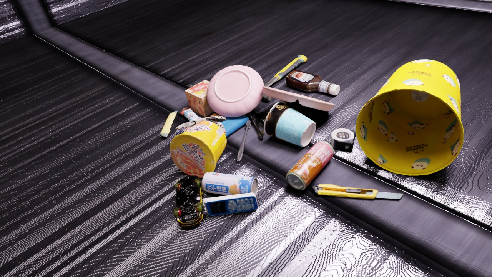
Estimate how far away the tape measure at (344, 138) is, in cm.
98.5
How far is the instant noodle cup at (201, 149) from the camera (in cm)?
97.8
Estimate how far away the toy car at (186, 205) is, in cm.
87.8
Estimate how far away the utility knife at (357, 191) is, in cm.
83.8
